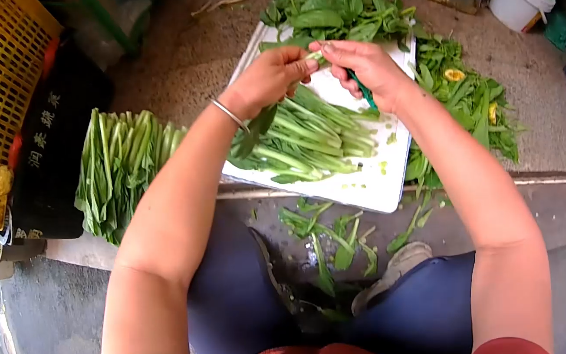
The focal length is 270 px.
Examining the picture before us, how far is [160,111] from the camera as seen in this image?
0.69m

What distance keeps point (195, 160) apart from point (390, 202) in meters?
0.38

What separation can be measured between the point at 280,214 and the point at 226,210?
155 mm

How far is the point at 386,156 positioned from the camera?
1.678 ft

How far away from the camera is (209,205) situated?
27.0cm

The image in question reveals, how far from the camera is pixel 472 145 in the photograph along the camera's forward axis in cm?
22.5

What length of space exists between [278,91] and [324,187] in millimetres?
266

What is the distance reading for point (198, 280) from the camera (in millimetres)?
314

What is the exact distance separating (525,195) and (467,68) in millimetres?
443

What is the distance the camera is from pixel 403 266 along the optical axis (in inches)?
21.46

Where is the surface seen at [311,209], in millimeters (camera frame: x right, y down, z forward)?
(73, 83, 673)

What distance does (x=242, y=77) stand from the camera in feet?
0.93

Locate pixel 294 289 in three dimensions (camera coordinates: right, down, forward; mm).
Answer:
(30, 318, 711)

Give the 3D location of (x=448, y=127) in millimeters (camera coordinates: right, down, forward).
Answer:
(172, -56, 240)

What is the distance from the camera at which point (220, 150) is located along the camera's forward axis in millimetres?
275

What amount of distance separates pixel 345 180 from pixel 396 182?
10.1 cm

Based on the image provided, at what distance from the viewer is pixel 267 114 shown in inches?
13.87
